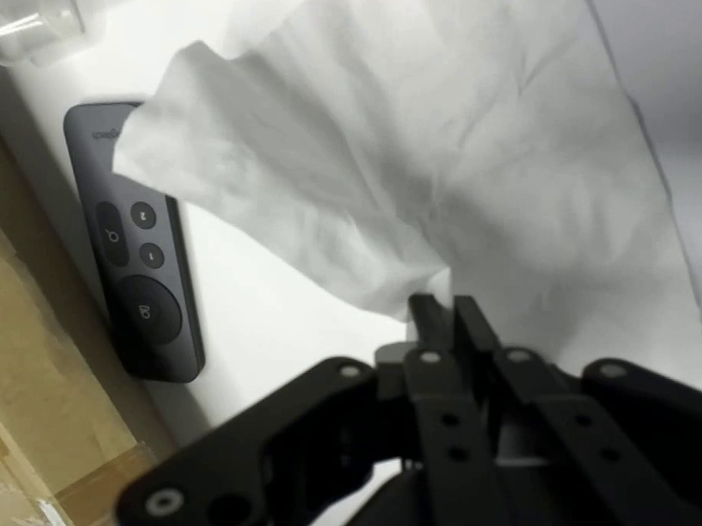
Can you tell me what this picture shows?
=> A black gripper is pinching a wrinkled white cloth on a white surface, with a dark remote and a brown cardboard-like object to the left and a bit of clear plastic in the top left corner.
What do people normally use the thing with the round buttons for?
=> It looks like a remote control, normally used to operate a device such as a TV from a distance.
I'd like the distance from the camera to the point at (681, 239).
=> 20.8 centimeters
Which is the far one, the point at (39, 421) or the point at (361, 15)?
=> the point at (39, 421)
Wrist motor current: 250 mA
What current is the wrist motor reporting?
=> 250 mA
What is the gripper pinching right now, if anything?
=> A piece of white cloth
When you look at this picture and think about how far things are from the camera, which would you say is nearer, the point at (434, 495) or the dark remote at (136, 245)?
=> the point at (434, 495)
